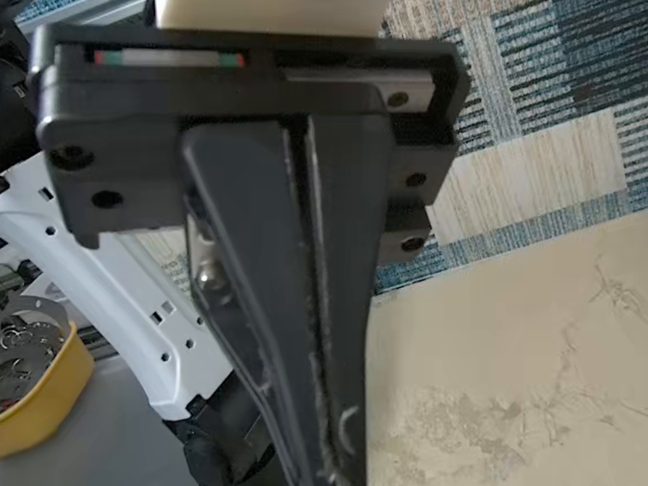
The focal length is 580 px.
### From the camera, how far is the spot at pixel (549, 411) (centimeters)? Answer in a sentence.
The spot at pixel (549, 411) has a depth from the camera of 48.4 centimeters.

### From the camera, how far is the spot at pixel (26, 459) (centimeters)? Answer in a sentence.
The spot at pixel (26, 459) has a depth from the camera of 80.0 centimeters.

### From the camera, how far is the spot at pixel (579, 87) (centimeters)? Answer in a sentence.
The spot at pixel (579, 87) has a depth from the camera of 62.7 centimeters.

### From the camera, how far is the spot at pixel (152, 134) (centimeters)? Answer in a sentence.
The spot at pixel (152, 134) has a depth from the camera of 13.0 centimeters.

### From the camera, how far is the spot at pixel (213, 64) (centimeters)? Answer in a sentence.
The spot at pixel (213, 64) has a depth from the camera of 13.4 centimeters.

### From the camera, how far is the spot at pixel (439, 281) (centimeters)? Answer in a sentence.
The spot at pixel (439, 281) has a depth from the camera of 69.7 centimeters.

